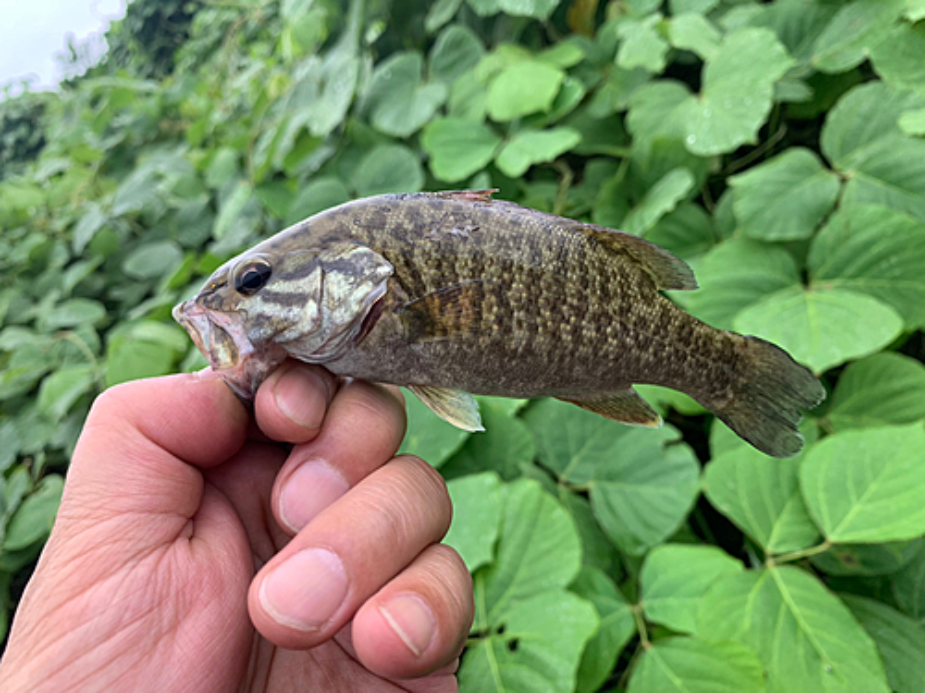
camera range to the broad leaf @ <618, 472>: 348 millimeters
